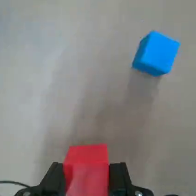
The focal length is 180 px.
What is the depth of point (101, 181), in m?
0.132
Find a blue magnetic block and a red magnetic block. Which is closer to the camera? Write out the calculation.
Blue magnetic block: at (155, 53), depth: about 19.0 cm
Red magnetic block: at (87, 179), depth: about 13.2 cm
Comparison: 13.2 < 19.0
Answer: red magnetic block
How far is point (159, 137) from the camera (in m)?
0.237
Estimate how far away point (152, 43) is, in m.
0.188
